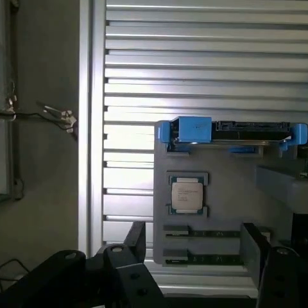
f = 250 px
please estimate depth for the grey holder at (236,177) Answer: About 34.9 cm
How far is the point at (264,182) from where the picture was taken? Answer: About 31.1 cm
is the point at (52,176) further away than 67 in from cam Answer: No
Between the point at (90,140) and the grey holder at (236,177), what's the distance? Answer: About 21.8 cm
